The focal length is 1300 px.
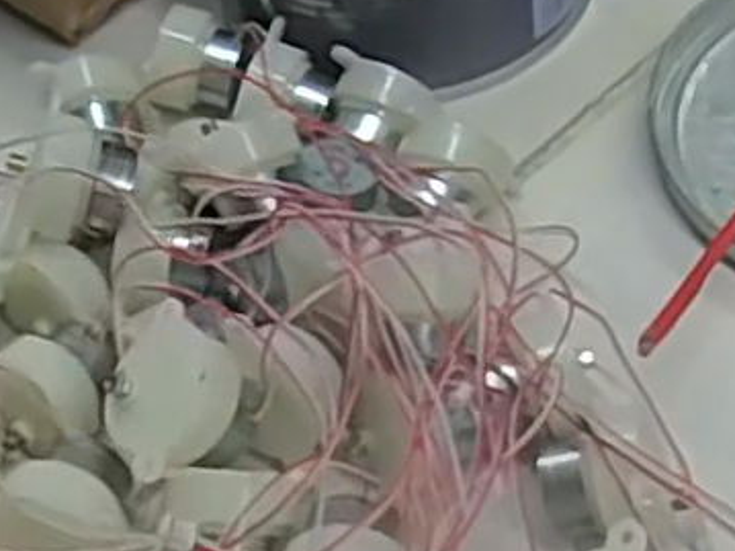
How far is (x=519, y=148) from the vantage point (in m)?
0.392

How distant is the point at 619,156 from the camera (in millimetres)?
388

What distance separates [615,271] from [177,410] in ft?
0.431

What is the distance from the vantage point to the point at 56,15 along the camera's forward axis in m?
0.440

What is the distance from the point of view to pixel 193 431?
0.302 metres

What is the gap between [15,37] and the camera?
18.32 inches

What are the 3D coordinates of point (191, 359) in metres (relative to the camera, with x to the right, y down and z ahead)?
(-0.041, 0.019, 0.304)

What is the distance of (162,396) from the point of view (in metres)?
0.306

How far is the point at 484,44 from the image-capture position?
0.402m

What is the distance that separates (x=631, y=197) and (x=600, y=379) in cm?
6.9

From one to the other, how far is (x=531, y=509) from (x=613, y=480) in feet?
0.079

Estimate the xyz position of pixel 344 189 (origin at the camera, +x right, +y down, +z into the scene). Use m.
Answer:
(-0.006, -0.024, 0.363)

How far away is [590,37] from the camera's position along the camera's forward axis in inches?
16.45

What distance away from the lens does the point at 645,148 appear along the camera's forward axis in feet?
1.268

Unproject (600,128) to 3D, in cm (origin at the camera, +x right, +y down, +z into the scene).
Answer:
(7.1, -4.5, 39.4)
